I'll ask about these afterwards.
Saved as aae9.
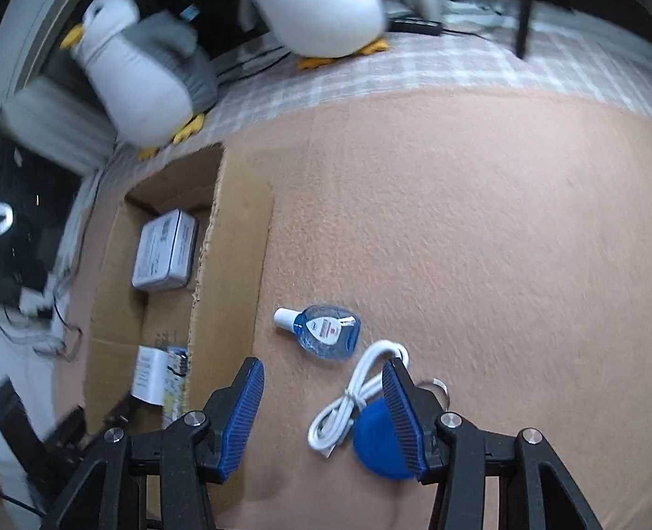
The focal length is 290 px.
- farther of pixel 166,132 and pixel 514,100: Pixel 166,132
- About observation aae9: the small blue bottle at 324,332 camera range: 0.158 m
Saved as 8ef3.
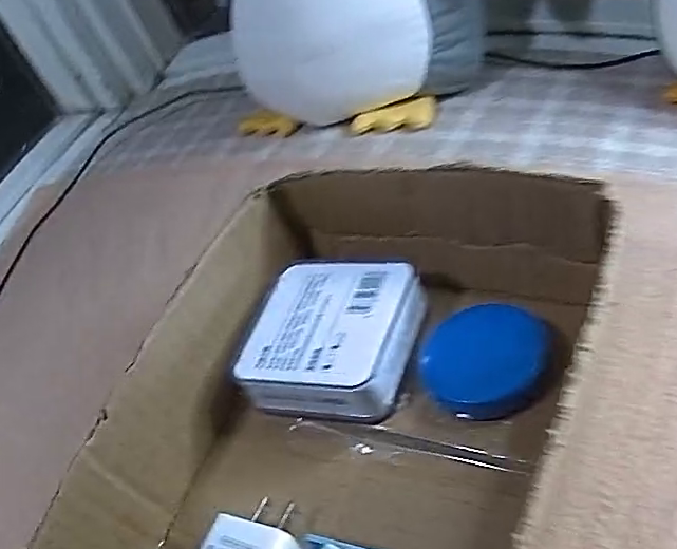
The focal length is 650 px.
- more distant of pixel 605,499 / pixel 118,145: Pixel 118,145
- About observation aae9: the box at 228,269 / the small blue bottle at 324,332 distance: 0.068 m
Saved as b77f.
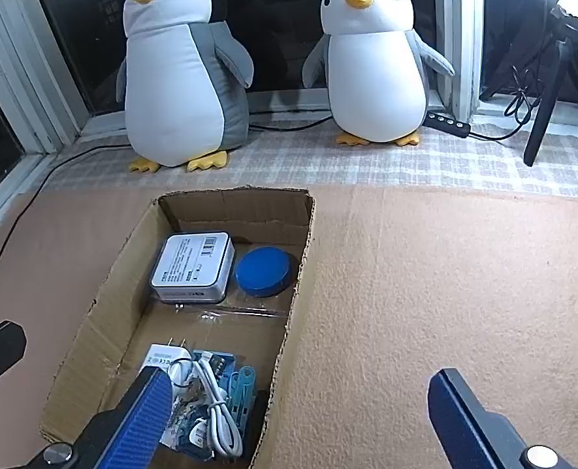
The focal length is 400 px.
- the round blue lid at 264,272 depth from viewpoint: 0.353 m
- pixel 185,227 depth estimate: 0.418 m
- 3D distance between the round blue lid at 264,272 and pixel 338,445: 0.161 m
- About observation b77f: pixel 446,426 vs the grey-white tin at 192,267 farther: The grey-white tin at 192,267
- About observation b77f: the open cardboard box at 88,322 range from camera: 0.299 m
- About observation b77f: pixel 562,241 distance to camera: 0.336 m
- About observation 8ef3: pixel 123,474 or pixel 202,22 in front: Pixel 123,474
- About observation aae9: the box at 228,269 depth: 0.164 m
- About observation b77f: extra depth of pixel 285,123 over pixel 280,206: 0.206 m
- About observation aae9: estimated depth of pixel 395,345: 0.150 m
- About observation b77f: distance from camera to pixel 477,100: 0.498 m
